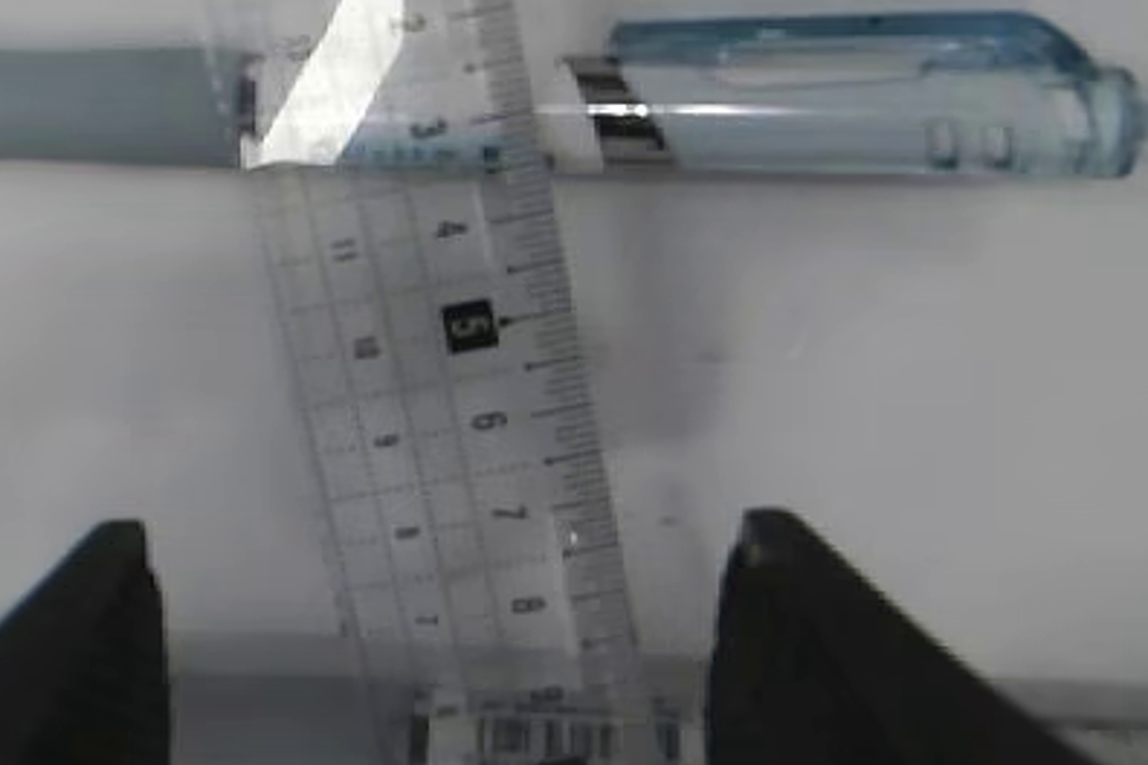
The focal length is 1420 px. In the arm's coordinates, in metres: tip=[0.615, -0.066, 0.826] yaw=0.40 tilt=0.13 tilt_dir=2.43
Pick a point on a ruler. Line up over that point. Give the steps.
Ruler: at (453, 369)
Where the gripper would land: (441, 418)
Gap right in the image ≈ 0.001 m
Gap up in the image ≈ 0.005 m
Image right, in the arm's axes = (cos(yaw), sin(yaw)) = (cos(0.40), sin(0.40)) = (0.921, 0.389)
Image up, in the arm's axes = (-sin(yaw), cos(yaw)) = (-0.389, 0.921)
Move = gap right · image right + gap up · image up = 0.001 · (0.921, 0.389) + 0.005 · (-0.389, 0.921) = (-0.001, 0.005) m
Goal = tip + move = (0.615, -0.066) + (-0.001, 0.005) = (0.614, -0.061) m
Length of the move = √((-0.001)² + 0.005²) = 0.005 m
Already lined up (within 0.02 m)? 0.005 < 0.02, so yes
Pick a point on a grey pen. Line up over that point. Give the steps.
Grey pen: at (349, 734)
Where the gripper would land: (441, 418)
Gap right in the image ≈ -0.010 m
Gap up in the image ≈ -0.034 m
Image right, in the arm's axes = (cos(yaw), sin(yaw)) = (cos(0.40), sin(0.40)) = (0.921, 0.389)
Image up, in the arm's axes = (-sin(yaw), cos(yaw)) = (-0.389, 0.921)
Move = gap right · image right + gap up · image up = -0.010 · (0.921, 0.389) + (-0.034) · (-0.389, 0.921) = (0.004, -0.035) m
Goal = tip + move = (0.615, -0.066) + (0.004, -0.035) = (0.619, -0.101) m
Length of the move = √(0.004² + (-0.035)²) = 0.035 m
Already lined up (within 0.02 m)? 0.035 ≥ 0.02, so no
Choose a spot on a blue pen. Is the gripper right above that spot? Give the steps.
Blue pen: at (134, 108)
Where the gripper would land: (441, 418)
Gap right in the image ≈ -0.031 m
Gap up in the image ≈ 0.033 m
Image right, in the arm's axes = (cos(yaw), sin(yaw)) = (cos(0.40), sin(0.40)) = (0.921, 0.389)
Image up, in the arm's axes = (-sin(yaw), cos(yaw)) = (-0.389, 0.921)
Move = gap right · image right + gap up · image up = -0.031 · (0.921, 0.389) + 0.033 · (-0.389, 0.921) = (-0.041, 0.018) m
Goal = tip + move = (0.615, -0.066) + (-0.041, 0.018) = (0.574, -0.048) m
Length of the move = √((-0.041)² + 0.018²) = 0.045 m
Lined up (within 0.02 m)? 0.045 ≥ 0.02, so no
